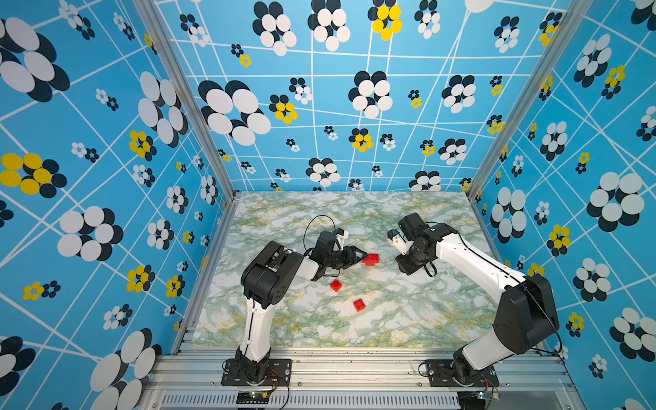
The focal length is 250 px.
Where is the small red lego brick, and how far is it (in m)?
(359, 305), 0.866 m
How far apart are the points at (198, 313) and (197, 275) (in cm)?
17.0
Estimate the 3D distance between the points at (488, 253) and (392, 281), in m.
0.427
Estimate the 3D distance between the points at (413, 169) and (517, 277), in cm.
77.9
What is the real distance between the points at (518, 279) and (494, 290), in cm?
4.5
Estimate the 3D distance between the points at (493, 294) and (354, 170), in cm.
81.1
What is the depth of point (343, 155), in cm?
111.9
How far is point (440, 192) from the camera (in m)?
1.235
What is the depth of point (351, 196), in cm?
122.4
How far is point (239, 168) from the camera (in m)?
1.162
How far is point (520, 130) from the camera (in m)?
0.941
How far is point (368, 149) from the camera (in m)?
1.089
